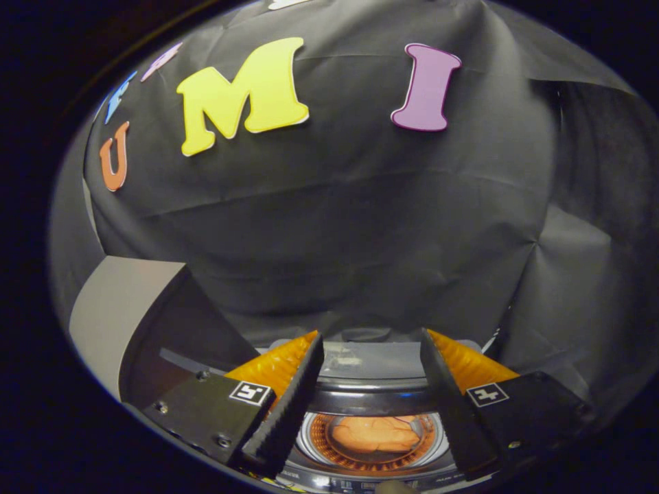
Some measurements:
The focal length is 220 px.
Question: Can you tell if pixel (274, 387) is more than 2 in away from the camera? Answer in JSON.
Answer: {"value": true}

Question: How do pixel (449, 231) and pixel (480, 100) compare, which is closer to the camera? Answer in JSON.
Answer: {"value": "pixel (480, 100)"}

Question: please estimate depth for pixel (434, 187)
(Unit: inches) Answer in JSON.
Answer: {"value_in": 18.9}

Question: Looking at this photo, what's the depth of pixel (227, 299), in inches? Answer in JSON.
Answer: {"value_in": 32.4}

